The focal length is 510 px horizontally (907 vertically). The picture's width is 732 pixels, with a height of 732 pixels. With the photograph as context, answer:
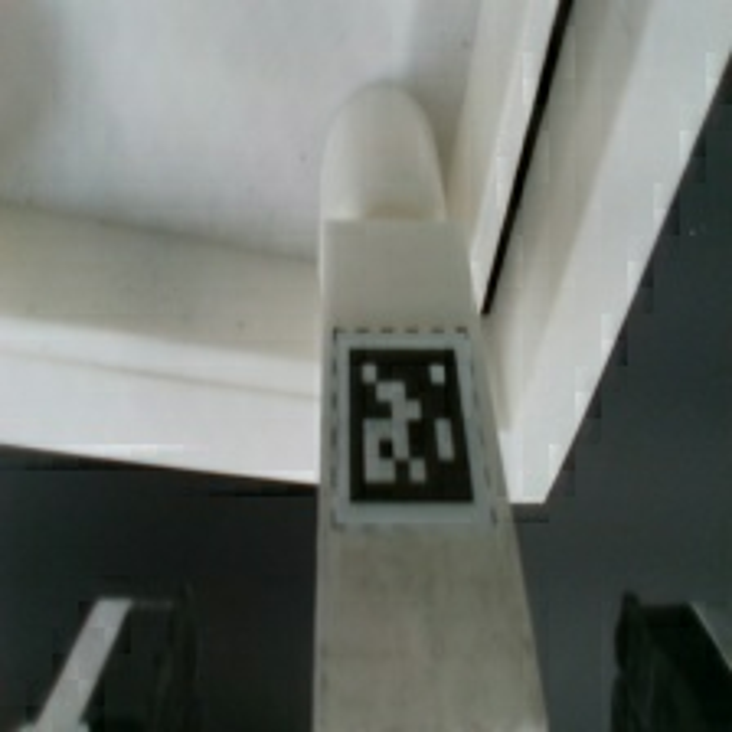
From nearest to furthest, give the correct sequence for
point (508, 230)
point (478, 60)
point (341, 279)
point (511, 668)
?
1. point (511, 668)
2. point (341, 279)
3. point (478, 60)
4. point (508, 230)

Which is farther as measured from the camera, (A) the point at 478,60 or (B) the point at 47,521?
(B) the point at 47,521

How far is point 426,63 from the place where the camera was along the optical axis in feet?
0.43

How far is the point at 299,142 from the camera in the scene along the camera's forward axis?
136mm

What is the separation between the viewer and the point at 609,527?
226mm

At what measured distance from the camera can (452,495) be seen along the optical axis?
0.08 metres

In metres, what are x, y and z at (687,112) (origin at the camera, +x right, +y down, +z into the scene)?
(0.068, -0.030, 0.112)

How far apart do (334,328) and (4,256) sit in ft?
0.32

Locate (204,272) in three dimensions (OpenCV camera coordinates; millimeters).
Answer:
(-46, -13, 141)

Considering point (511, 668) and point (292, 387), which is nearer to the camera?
point (511, 668)

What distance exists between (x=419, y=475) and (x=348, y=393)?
15 millimetres

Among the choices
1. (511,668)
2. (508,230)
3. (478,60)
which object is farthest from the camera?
(508,230)

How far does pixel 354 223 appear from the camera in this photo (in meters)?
0.11

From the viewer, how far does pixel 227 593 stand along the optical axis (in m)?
0.23

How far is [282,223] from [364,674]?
0.305 feet

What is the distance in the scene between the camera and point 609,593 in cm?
24.8

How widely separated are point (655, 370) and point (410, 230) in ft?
0.41

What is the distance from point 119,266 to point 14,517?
10.3 centimetres

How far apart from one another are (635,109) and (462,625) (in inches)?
3.08

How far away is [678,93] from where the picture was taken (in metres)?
0.11

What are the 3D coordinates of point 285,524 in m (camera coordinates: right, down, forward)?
(-0.035, 0.038, 0.210)

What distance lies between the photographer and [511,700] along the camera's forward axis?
68 mm

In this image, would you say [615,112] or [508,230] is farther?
[508,230]
